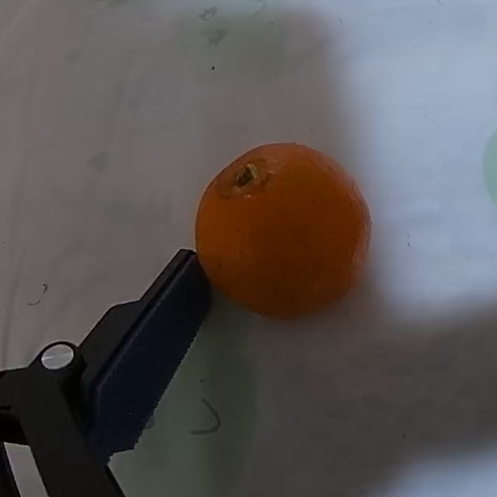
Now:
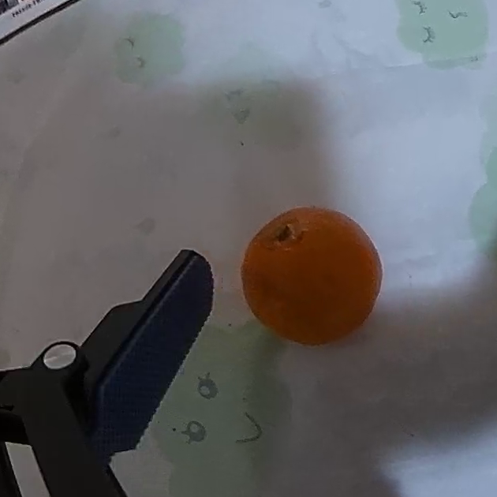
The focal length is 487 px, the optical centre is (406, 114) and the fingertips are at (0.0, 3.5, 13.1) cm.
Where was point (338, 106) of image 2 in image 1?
[331, 30]
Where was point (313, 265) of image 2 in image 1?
[281, 220]
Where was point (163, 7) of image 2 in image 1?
out of view
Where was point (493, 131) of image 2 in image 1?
out of view
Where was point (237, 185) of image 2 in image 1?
[205, 115]
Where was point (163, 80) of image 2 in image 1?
out of view
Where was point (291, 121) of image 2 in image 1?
[275, 44]
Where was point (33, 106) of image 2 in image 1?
out of view
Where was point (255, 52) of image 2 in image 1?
out of view
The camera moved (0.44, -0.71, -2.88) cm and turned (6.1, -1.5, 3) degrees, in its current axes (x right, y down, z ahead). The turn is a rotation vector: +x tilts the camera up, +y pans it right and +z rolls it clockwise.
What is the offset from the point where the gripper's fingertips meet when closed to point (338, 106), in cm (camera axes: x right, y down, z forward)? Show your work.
In image 1: (331, 30)
Lens distortion: too large to triangulate
Depth ≈ 19.5 cm
Right of the camera = (x - centre x) * depth / focal length = (338 - 406) * 19.5 / 487 = -2.7 cm
Down from the camera = (y - centre y) * depth / focal length = (106 - 114) * 19.5 / 487 = -0.3 cm
From the fingertips = (right, down, depth) - fingertips = (-2.7, -0.3, 19.5) - (0.0, 3.5, 13.1) = (-2.7, -3.8, 6.4) cm
Between the fingers? no
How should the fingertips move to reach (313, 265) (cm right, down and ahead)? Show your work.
In image 1: (281, 220)
Lens distortion: too large to triangulate
Depth ≈ 11.7 cm
Right of the camera ≈ -2.3 cm
Down from the camera ≈ 3.8 cm
From the fingertips = (right, down, depth) - fingertips = (-2.3, 3.8, 11.7) - (0.0, 3.5, 13.1) = (-2.3, 0.3, -1.4) cm
Between the fingers? maybe
